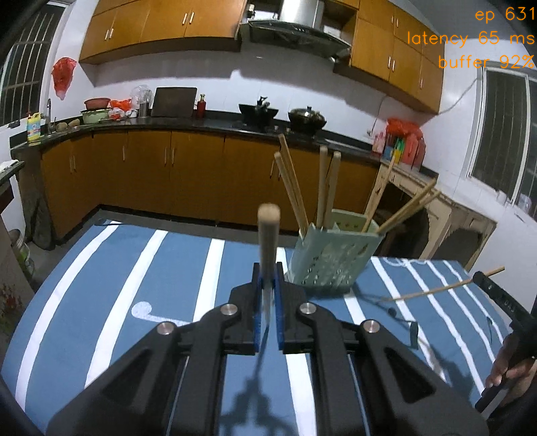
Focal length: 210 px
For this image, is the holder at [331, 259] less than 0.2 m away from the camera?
No
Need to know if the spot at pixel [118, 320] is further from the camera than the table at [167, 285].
No
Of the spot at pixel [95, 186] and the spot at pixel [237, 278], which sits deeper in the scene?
The spot at pixel [95, 186]
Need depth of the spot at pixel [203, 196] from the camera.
1.48 m
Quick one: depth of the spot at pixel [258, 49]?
1.41 m
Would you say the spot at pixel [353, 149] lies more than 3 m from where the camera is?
No
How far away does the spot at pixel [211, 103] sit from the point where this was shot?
1.63 m
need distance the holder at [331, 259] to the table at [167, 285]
0.27 m
